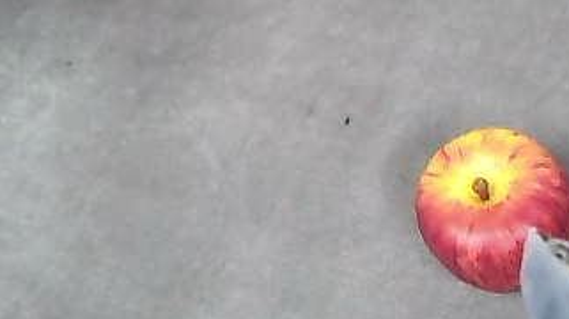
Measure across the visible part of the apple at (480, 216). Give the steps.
Actual size ≈ 6.8 cm
Opposite edges: (437, 256), (550, 154)
Size in pixels = √((550 - 437)² + (256 - 154)²) = 152 px
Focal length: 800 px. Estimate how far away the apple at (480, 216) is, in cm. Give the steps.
Distance from the camera = focal length · actual size / size in pixels = 800 · 6.8 / 152 = 35.8 cm
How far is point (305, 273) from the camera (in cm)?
42.8
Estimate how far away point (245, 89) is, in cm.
50.9
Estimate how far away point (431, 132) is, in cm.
45.2
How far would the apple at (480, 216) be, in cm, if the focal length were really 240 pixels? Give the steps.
Distance from the camera = focal length · actual size / size in pixels = 240 · 6.8 / 152 = 10.7 cm
